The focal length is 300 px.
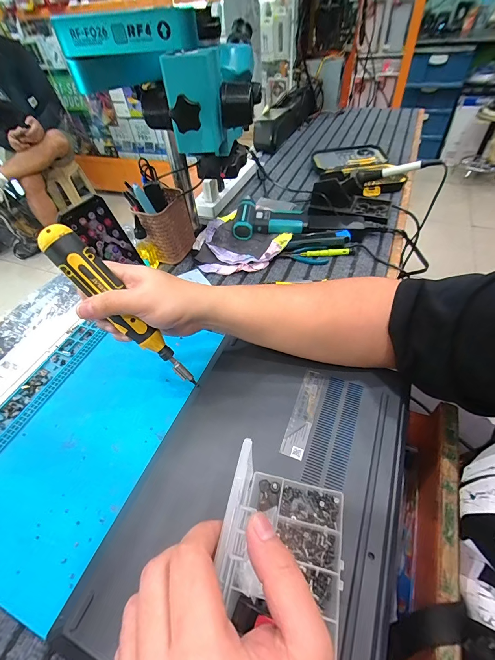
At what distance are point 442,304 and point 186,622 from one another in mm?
312

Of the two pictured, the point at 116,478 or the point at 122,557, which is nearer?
the point at 122,557

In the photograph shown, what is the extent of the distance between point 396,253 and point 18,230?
2.56 m

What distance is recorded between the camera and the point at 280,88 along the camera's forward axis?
1664 millimetres

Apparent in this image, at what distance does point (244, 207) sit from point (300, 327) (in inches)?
14.30

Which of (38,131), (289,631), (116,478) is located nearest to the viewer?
(289,631)

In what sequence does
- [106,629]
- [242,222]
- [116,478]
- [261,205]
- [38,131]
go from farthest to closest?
[38,131], [261,205], [242,222], [116,478], [106,629]

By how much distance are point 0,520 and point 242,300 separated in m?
0.34

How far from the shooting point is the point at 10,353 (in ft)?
1.73

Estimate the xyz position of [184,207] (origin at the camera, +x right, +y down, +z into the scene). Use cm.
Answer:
(-11.7, -22.6, 56.2)

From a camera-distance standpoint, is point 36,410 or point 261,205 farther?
point 261,205

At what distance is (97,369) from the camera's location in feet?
1.43

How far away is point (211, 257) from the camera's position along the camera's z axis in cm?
57.8

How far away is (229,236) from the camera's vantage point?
1.964 feet

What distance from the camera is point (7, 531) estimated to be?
1.001 feet

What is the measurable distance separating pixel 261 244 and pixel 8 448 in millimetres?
487

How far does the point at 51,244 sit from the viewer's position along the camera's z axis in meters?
0.30

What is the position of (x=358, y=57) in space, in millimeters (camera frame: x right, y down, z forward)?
(473, -1164, 1296)

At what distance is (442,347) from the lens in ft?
0.95

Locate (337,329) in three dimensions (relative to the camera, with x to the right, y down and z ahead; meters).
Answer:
(0.101, 0.000, 0.340)

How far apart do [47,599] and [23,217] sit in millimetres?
2540

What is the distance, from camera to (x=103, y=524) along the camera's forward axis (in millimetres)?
305

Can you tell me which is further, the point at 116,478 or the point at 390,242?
the point at 390,242
